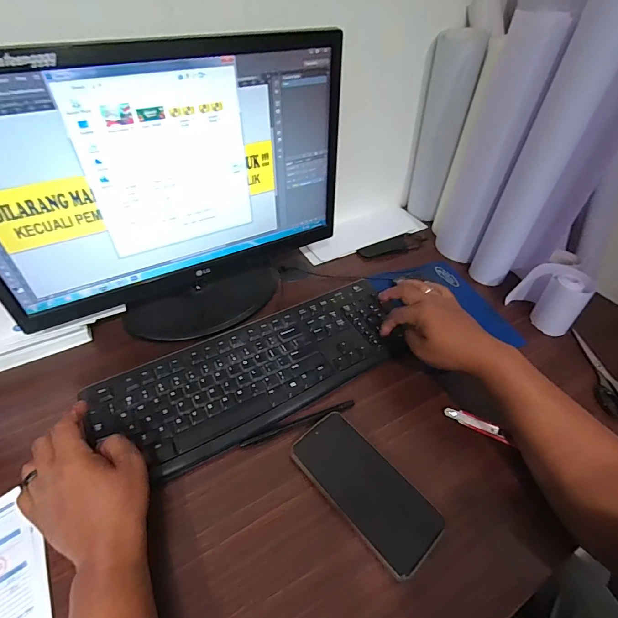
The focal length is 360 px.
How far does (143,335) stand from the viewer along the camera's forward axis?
0.547 m

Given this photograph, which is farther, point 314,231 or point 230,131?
point 314,231

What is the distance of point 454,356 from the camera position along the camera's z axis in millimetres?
421

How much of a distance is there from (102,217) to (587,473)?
1.826 feet

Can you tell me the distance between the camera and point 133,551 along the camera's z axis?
0.300 metres

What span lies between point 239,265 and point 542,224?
48.6 cm

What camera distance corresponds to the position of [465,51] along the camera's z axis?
0.560m

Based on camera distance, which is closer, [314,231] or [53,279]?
[53,279]

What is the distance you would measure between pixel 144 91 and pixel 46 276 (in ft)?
0.754

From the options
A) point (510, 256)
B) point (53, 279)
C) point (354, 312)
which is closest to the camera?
point (53, 279)

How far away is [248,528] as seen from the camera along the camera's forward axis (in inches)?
14.50

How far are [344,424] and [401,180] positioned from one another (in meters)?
0.560

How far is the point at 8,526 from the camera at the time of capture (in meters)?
0.360

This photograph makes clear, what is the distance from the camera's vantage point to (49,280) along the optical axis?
41.7 centimetres

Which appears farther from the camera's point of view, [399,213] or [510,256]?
[399,213]

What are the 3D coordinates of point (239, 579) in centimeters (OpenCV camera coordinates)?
(-6.4, 25.0, 33.5)

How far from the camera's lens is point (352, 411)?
0.458m

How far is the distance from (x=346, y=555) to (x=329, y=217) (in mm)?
442

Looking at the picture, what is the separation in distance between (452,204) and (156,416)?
598mm

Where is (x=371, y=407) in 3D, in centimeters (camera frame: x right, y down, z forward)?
(7.9, 12.5, 46.0)

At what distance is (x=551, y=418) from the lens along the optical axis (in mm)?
367

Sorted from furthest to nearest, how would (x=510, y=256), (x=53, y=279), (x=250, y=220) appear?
(x=510, y=256) → (x=250, y=220) → (x=53, y=279)

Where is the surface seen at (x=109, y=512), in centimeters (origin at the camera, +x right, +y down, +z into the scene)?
(-16.9, 17.2, 30.8)
